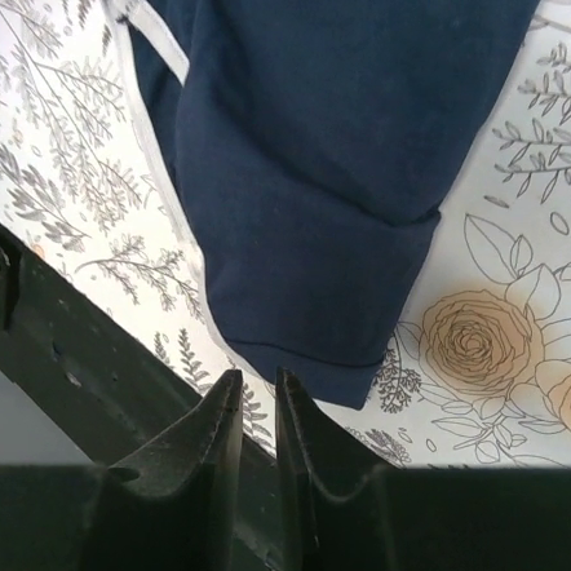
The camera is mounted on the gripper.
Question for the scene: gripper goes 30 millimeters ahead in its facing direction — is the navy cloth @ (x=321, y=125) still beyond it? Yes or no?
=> yes
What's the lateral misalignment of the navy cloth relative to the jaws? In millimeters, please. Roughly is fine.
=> right 21 millimeters
